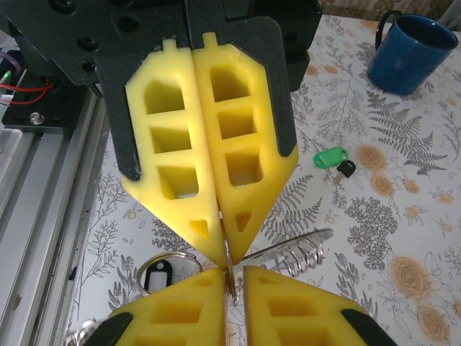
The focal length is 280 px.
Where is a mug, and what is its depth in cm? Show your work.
Pixel: (407, 54)
Endpoints: (400, 95), (423, 17)
Apparent size = √((423 − 400)² + (95 − 17)²) = 81 px
Real size ≈ 11.6 cm
Distance from the camera = focal length × real size / apparent size = 280 × 11.6 / 81 = 40.1 cm
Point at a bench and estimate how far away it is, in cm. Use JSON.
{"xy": [403, 216], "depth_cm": 31.5}
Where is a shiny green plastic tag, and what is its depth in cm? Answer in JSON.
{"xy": [330, 157], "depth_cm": 34.0}
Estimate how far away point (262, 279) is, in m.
0.08
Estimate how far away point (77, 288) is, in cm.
22.7
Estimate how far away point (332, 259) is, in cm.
27.4
